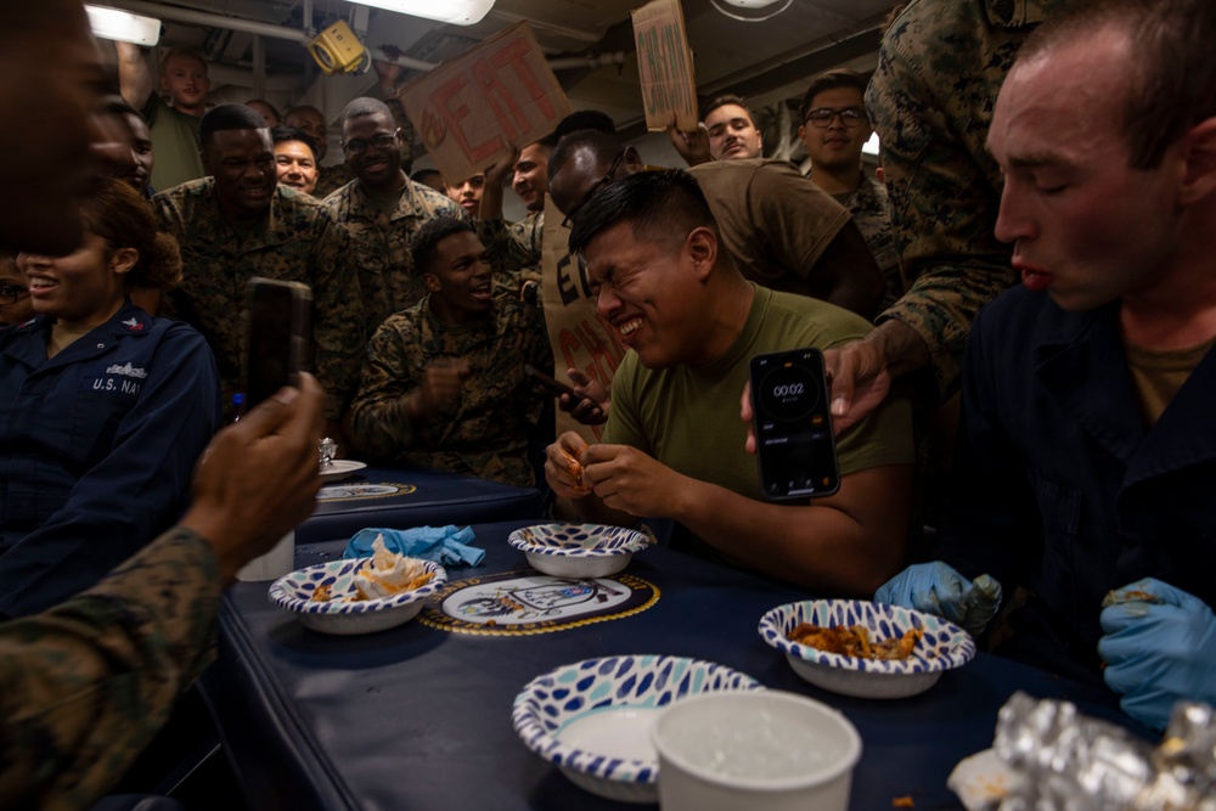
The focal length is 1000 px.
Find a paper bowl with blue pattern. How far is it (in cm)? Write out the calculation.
Location: (613, 716)
Edge pixels: (528, 745), (747, 675)
Span in pixels = √((747 − 528)² + (745 − 675)²) = 230 px
Real span ≈ 16.6 cm
Distance from the camera = focal length × real span / span in pixels = 1000 × 16.6 / 230 = 72.2 cm
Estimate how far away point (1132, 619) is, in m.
0.73
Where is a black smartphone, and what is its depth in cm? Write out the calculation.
Location: (793, 426)
Edge pixels: (783, 352), (803, 497)
Span in pixels = √((803 − 783)² + (497 − 352)²) = 146 px
Real span ≈ 13.9 cm
Distance from the camera = focal length × real span / span in pixels = 1000 × 13.9 / 146 = 95.2 cm
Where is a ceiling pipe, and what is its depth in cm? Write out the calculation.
Location: (792, 55)
Edge pixels: (699, 94), (887, 13)
Span in pixels = √((887 − 699)² + (94 − 13)²) = 205 px
Real span ≈ 82.6 cm
Distance from the camera = focal length × real span / span in pixels = 1000 × 82.6 / 205 = 402.9 cm
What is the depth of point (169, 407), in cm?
134.7
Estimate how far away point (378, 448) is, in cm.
206.8
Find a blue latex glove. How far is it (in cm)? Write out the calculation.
Location: (421, 544)
Edge pixels: (349, 541), (484, 550)
Span in pixels = √((484 − 349)² + (550 − 541)²) = 135 px
Real span ≈ 15.8 cm
Distance from the camera = focal length × real span / span in pixels = 1000 × 15.8 / 135 = 117.0 cm
